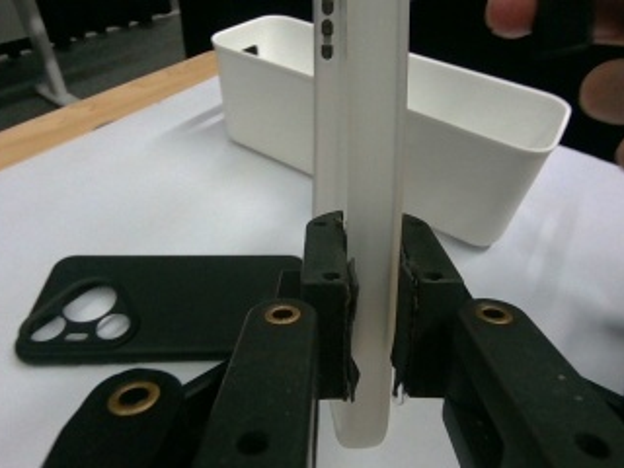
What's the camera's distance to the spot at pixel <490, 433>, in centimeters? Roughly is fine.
6 centimeters

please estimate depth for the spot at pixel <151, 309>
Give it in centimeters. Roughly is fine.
25 centimeters

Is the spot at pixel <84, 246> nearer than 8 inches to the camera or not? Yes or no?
no

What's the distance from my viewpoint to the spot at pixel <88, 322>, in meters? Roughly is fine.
0.24 meters

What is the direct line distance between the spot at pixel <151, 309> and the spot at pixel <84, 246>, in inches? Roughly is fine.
3 inches

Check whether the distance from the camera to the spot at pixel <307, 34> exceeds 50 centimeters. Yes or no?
no

